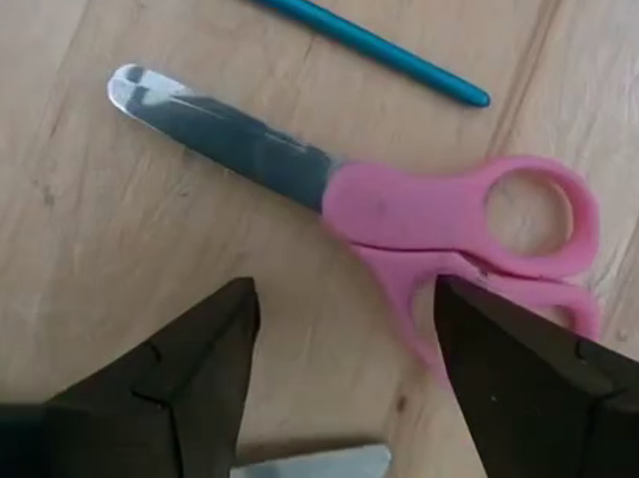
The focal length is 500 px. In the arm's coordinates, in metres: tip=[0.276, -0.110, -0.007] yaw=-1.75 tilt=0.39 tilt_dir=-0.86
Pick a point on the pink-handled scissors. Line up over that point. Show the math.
Pink-handled scissors: at (415, 208)
Spot straight below the gripper: (335, 288)
Offset right in the image ≈ 0.015 m
Offset up in the image ≈ 0.018 m
Image right, in the arm's axes = (cos(yaw), sin(yaw)) = (cos(-1.75), sin(-1.75)) = (-0.178, -0.984)
Image up, in the arm's axes = (-sin(yaw), cos(yaw)) = (0.984, -0.178)
Move = offset right · image right + offset up · image up = 0.015 · (-0.178, -0.984) + 0.018 · (0.984, -0.178) = (0.015, -0.018) m
New position = tip + move = (0.276, -0.110) + (0.015, -0.018) = (0.291, -0.128) m
Distance to move = √(0.015² + (-0.018)²) = 0.023 m
Lined up before the move (within 0.02 m)? 0.023 ≥ 0.02, so no
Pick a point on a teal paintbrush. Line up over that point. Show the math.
Teal paintbrush: at (290, 6)
Spot straight below the gripper: (335, 288)
Offset right in the image ≈ -0.011 m
Offset up in the image ≈ 0.060 m
Image right, in the arm's axes = (cos(yaw), sin(yaw)) = (cos(-1.75), sin(-1.75)) = (-0.178, -0.984)
Image up, in the arm's axes = (-sin(yaw), cos(yaw)) = (0.984, -0.178)
Move = offset right · image right + offset up · image up = -0.011 · (-0.178, -0.984) + 0.060 · (0.984, -0.178) = (0.061, 0.000) m
New position = tip + move = (0.276, -0.110) + (0.061, 0.000) = (0.337, -0.110) m
Distance to move = √(0.061² + 0.000²) = 0.061 m
Lined up before the move (within 0.02 m)? 0.061 ≥ 0.02, so no
